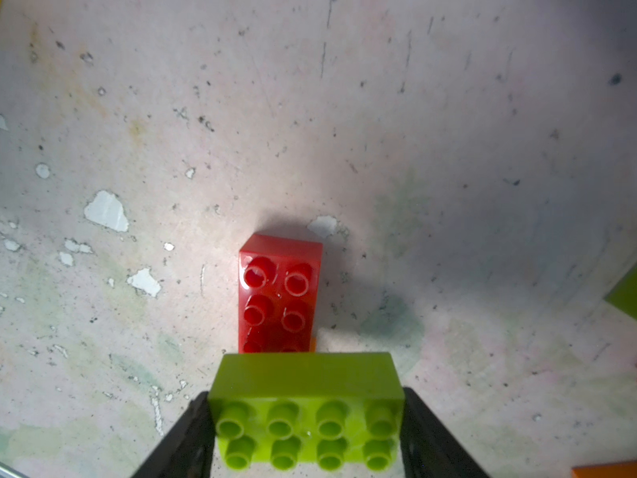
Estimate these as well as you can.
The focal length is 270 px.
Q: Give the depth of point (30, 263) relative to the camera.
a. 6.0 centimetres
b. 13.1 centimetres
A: b
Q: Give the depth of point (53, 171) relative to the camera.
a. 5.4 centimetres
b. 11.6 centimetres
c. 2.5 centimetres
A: b
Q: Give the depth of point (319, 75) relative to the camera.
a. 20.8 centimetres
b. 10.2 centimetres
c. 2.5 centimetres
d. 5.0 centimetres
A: b
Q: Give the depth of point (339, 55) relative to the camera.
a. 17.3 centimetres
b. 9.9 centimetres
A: b
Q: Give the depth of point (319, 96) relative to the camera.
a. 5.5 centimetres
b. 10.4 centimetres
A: b
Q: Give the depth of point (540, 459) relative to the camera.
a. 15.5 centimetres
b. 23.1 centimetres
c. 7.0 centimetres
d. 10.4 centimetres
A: a
